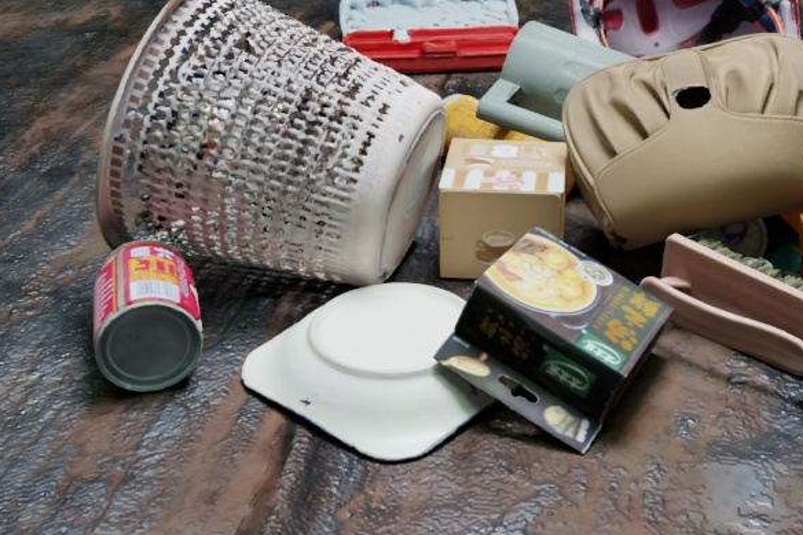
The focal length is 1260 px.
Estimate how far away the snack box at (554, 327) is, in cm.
81.7
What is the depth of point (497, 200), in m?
0.94
